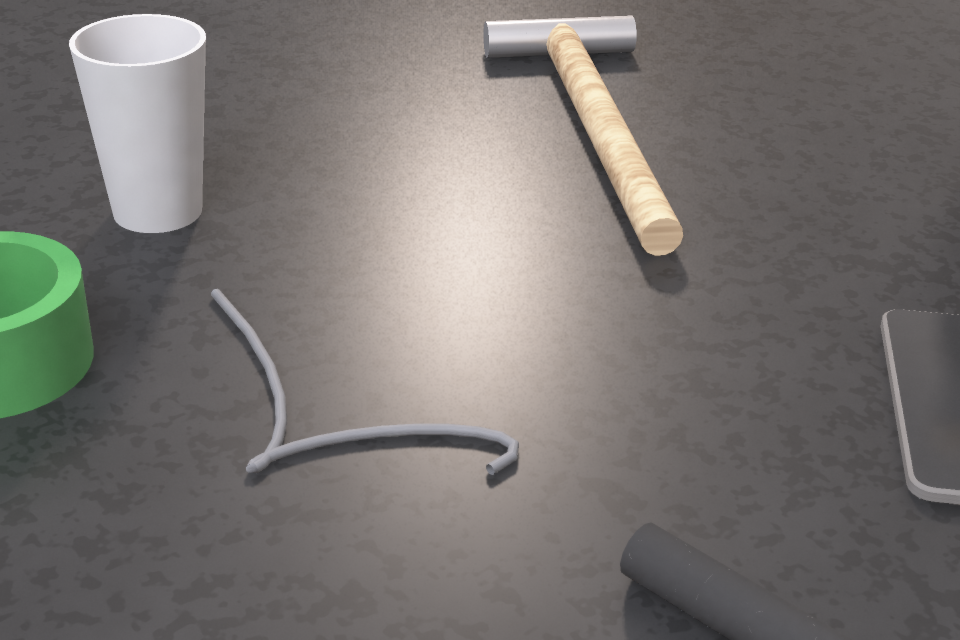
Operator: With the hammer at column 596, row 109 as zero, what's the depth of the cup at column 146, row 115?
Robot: That's about -15 cm.
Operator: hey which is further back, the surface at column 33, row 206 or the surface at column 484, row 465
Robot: The surface at column 33, row 206 is further.
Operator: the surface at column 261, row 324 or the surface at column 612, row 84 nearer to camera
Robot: The surface at column 261, row 324, by the look of it.
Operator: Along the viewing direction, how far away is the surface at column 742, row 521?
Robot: I'd say 64 cm.
